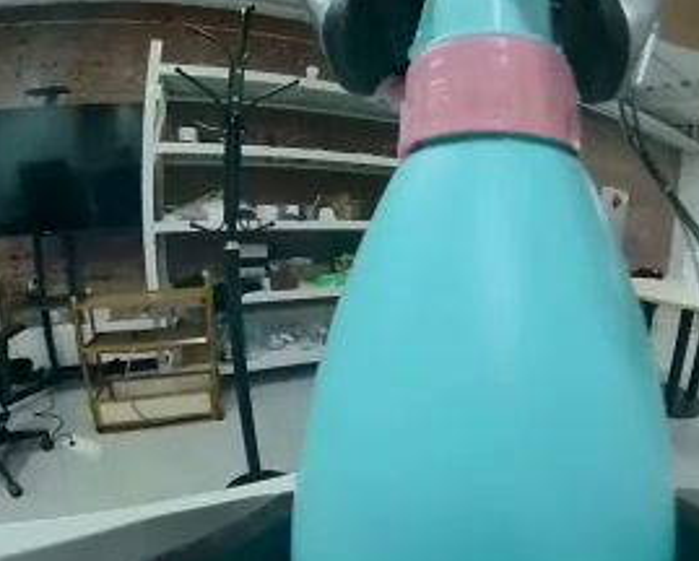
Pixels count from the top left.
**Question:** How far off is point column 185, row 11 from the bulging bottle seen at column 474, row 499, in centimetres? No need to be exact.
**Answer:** 336 centimetres

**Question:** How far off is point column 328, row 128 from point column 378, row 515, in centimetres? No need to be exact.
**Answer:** 319 centimetres

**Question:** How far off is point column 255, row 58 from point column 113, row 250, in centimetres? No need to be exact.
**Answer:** 163 centimetres

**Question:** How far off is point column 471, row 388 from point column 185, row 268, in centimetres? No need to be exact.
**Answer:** 304 centimetres

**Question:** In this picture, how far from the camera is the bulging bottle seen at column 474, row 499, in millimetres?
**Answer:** 39 millimetres

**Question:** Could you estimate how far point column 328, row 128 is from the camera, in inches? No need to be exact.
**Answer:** 118 inches

